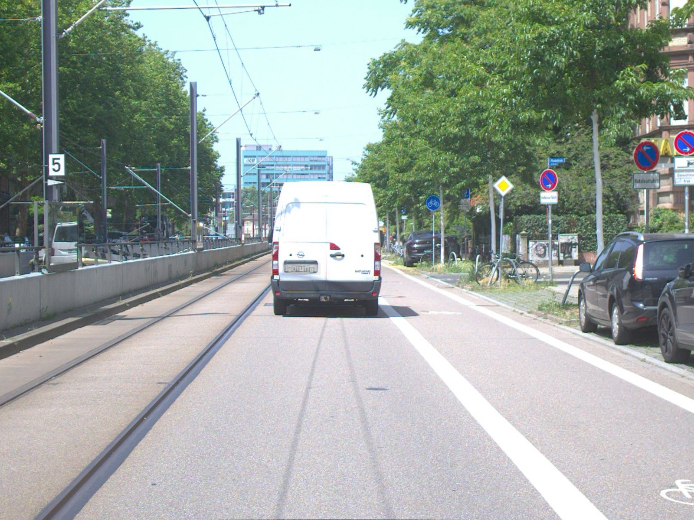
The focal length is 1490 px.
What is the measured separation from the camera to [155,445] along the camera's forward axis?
10819 millimetres

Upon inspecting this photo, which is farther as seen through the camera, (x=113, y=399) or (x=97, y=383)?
(x=97, y=383)

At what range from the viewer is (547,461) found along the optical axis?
33.6 feet

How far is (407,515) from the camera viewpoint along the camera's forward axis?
823 cm

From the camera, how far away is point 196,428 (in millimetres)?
11663

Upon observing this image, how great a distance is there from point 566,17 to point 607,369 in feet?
34.7

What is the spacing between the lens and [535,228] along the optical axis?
6098 centimetres

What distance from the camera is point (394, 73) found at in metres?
67.8

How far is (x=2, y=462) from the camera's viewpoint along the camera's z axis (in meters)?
9.77

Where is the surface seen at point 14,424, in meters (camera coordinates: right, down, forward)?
(-2.68, 1.32, 11.93)

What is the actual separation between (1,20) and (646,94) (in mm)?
54836

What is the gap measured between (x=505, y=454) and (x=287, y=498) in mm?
2312

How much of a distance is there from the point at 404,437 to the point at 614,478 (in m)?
2.23

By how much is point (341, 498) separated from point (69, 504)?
1573 mm

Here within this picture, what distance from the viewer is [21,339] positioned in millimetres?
19526

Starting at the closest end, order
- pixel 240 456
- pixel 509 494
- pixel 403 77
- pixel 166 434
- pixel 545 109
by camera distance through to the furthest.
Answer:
pixel 509 494, pixel 240 456, pixel 166 434, pixel 545 109, pixel 403 77

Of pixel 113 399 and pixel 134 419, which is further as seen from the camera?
pixel 113 399

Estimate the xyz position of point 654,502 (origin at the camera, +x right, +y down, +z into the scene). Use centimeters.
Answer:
(180, 141, 874)

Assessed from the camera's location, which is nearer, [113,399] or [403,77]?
[113,399]

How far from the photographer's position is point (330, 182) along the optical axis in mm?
26734

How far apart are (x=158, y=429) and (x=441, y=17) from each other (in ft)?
187

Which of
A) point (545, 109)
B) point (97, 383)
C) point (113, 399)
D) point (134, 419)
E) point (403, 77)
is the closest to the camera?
point (134, 419)

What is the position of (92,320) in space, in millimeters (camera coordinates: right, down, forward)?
(-4152, 983, 24172)
